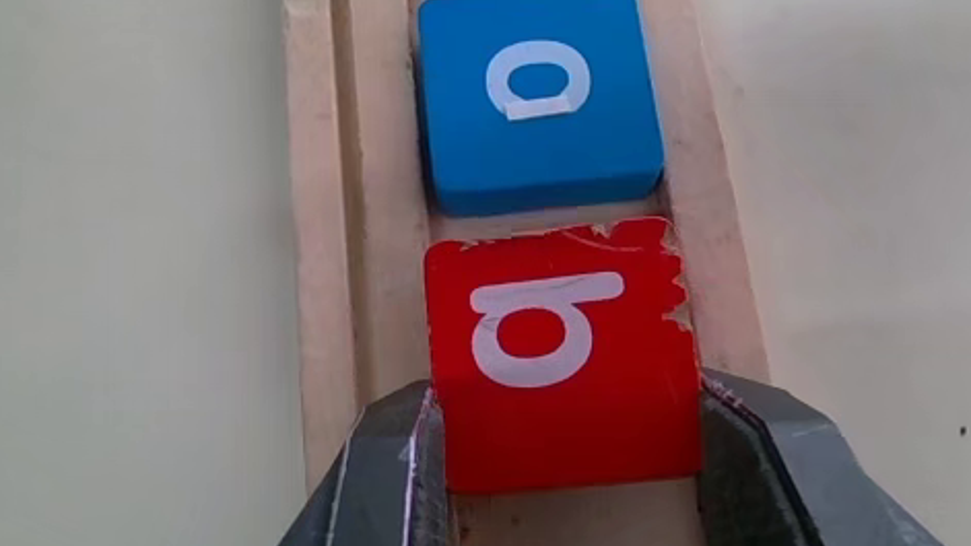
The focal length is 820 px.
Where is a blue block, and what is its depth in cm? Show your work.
Position in the image: (512, 58)
Opposite edges: (422, 109), (650, 85)
Span in the image = sqrt((650 - 422)^2 + (109 - 85)^2) = 229 px
Real span ≈ 3.1 cm
Distance = focal length * real span / span in the image = 820 * 3.1 / 229 = 11.1 cm
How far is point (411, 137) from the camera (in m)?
0.117
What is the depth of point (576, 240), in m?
0.096
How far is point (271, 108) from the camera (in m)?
0.125
